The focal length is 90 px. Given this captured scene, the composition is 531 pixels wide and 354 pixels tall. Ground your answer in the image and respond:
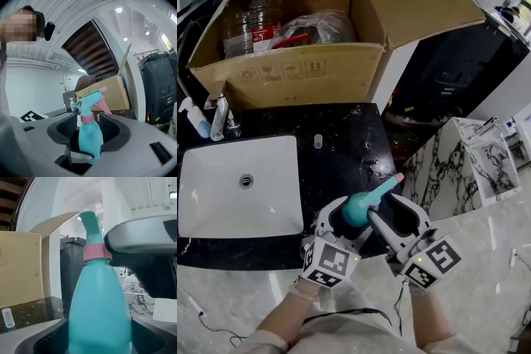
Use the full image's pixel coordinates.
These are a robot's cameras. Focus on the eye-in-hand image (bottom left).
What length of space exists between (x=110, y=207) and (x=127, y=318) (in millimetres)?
1582

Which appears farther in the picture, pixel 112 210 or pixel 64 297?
pixel 112 210

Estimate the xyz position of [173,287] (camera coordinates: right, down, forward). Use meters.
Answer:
(0.122, 0.029, 0.095)

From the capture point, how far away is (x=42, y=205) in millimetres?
805

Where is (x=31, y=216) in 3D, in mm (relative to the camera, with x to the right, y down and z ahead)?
(-733, -640, 1009)

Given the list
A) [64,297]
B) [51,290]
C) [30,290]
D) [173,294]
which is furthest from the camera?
[64,297]

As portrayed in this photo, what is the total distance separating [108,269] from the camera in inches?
3.01

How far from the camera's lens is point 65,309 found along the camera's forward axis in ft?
0.90

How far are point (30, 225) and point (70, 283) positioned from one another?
87.7 cm

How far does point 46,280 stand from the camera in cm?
65.5

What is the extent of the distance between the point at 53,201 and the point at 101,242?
0.85 m

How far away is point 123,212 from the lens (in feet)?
7.74

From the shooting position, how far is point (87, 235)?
85 mm

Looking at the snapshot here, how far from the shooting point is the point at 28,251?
0.32 m

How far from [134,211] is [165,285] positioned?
3.33 meters

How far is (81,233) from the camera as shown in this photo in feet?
19.29

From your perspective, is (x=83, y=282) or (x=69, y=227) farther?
(x=69, y=227)
